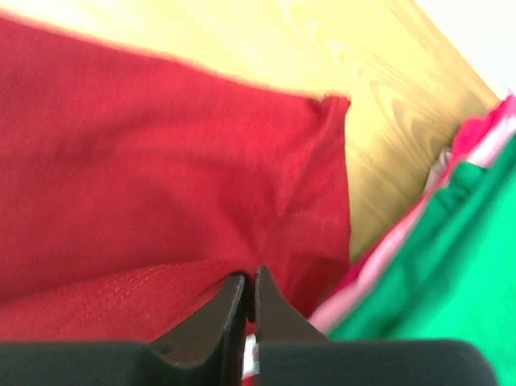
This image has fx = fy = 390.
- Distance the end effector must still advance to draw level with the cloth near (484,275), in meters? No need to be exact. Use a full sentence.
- Along the gripper's pointing direction, the cloth near (484,275) lies ahead of the fingertips by 0.02 m.
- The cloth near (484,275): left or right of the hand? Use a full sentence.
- Horizontally, the cloth near (484,275) is offset from the gripper to the right.
